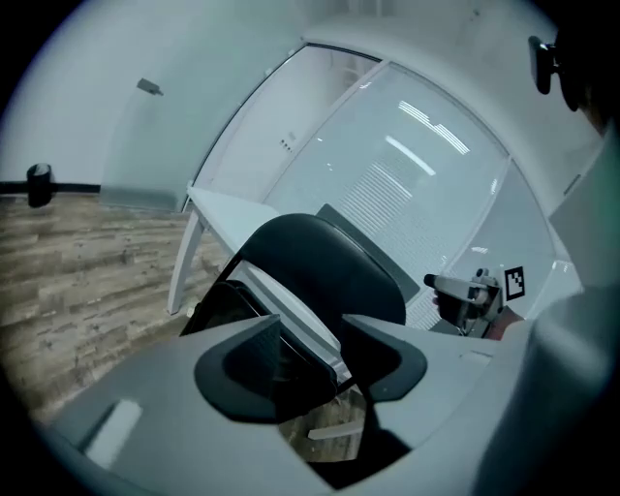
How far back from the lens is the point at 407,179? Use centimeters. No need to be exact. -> The depth is 75 centimeters.
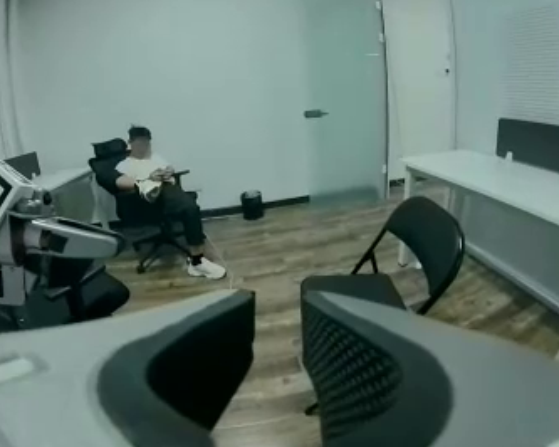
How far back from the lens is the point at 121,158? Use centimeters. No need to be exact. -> The depth is 200 centimeters.
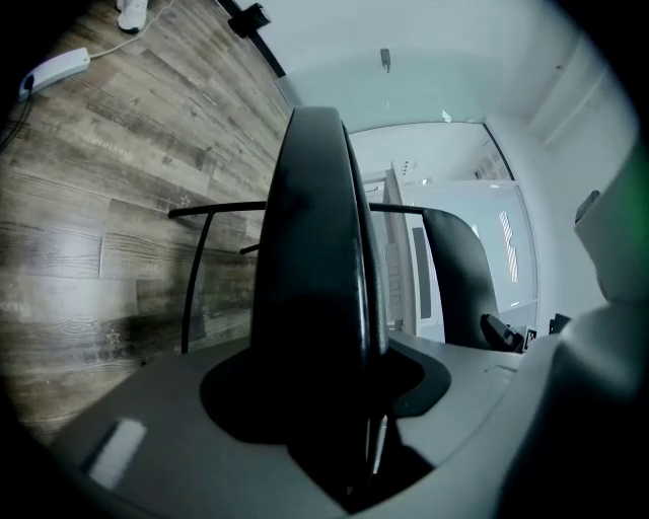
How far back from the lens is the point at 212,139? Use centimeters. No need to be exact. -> The depth is 47 centimeters.
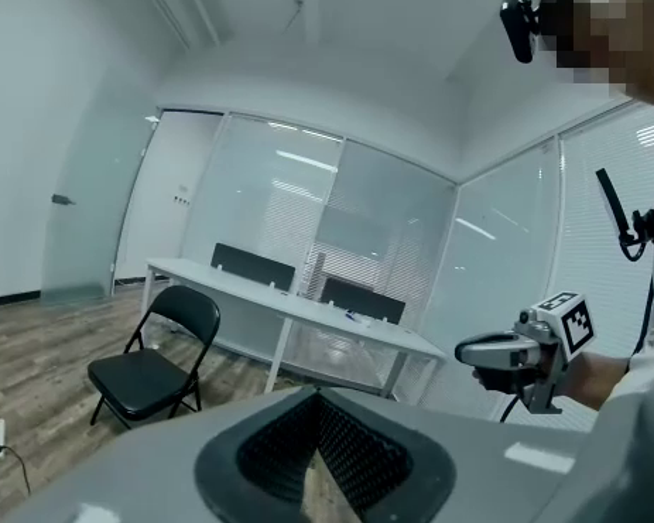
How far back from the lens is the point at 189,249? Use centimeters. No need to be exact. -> The depth is 190 centimeters.
